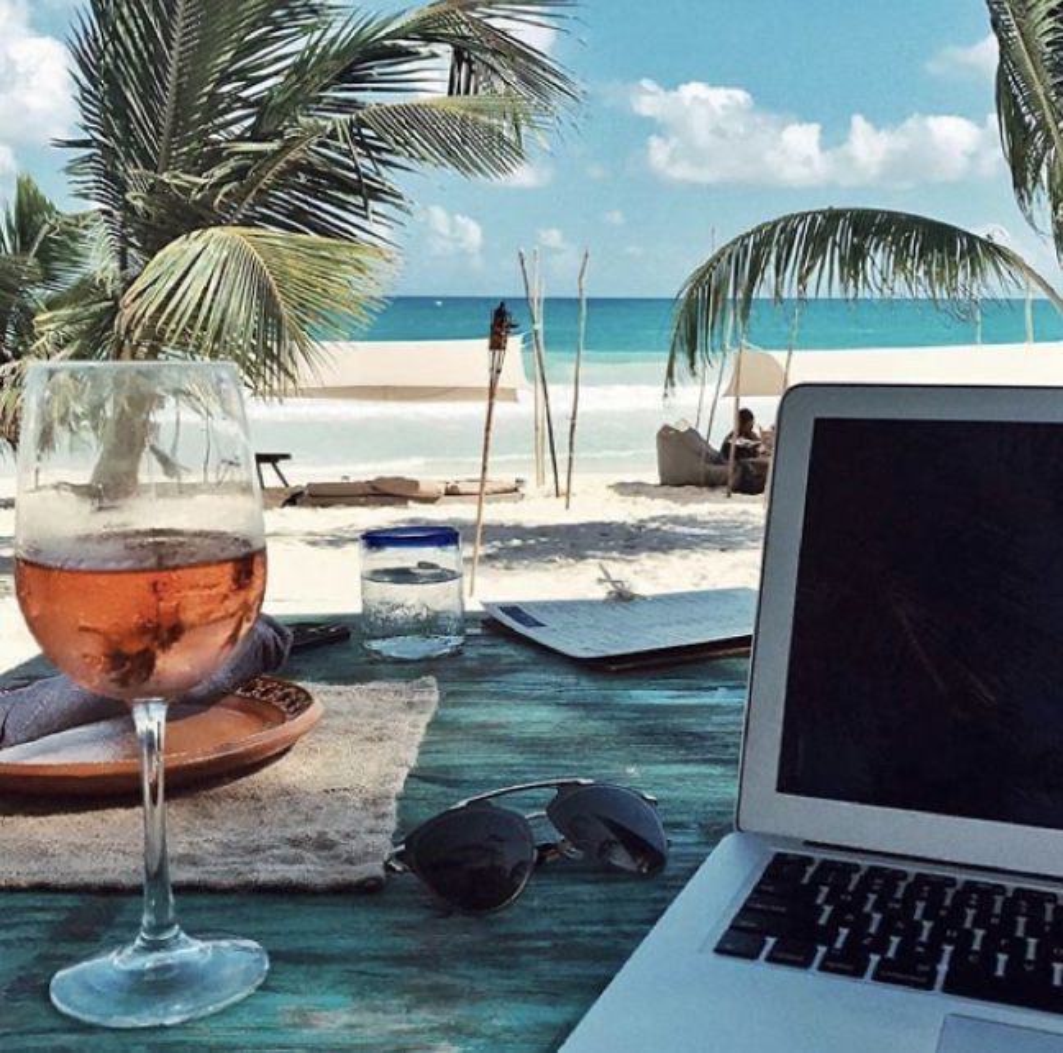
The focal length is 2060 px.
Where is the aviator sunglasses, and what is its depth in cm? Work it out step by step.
Pixel: (510, 848)
Endpoints: (386, 865), (658, 819)
Size in the image = √((658 - 386)² + (865 - 819)²) = 276 px
Real size ≈ 11.9 cm
Distance from the camera = focal length · real size / size in the image = 2060 · 11.9 / 276 = 88.8 cm
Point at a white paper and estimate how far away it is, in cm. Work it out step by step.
Pixel: (632, 622)
Endpoints: (491, 615), (753, 615)
Size in the image = 753 - 491 = 262 px
Real size ≈ 17.2 cm
Distance from the camera = focal length · real size / size in the image = 2060 · 17.2 / 262 = 135.2 cm
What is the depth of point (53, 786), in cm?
96.6
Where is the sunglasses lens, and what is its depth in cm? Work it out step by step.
Pixel: (473, 856)
Endpoints: (406, 856), (533, 858)
Size in the image = √((533 - 406)² + (858 - 856)²) = 127 px
Real size ≈ 5.4 cm
Distance from the camera = focal length · real size / size in the image = 2060 · 5.4 / 127 = 87.6 cm
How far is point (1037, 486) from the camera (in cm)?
90.3
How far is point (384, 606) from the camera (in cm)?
130.6
